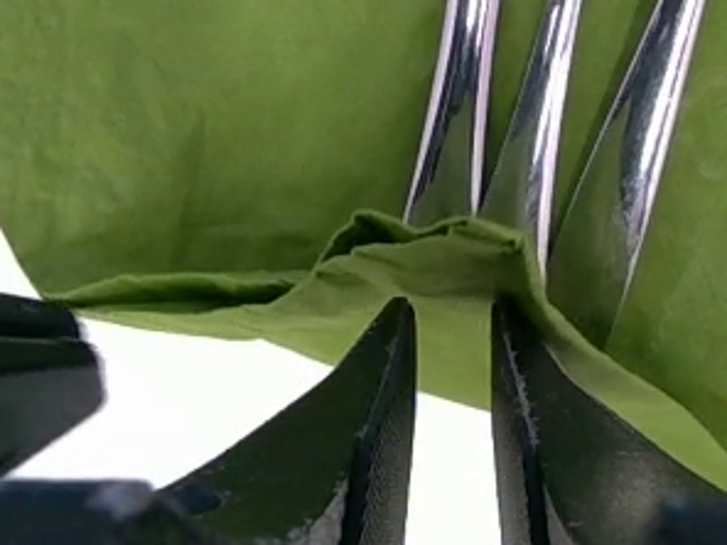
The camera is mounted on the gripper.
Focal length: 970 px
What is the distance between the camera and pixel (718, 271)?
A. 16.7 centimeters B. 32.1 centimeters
A.
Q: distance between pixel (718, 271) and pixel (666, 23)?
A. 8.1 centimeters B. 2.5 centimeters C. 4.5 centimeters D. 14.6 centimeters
C.
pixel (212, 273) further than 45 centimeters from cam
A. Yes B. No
B.
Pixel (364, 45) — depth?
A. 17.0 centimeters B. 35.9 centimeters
A.
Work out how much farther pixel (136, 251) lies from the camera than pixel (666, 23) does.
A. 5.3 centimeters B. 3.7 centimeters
B.
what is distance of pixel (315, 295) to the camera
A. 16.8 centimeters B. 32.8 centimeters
A.
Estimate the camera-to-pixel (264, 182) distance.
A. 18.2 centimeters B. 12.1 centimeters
A.
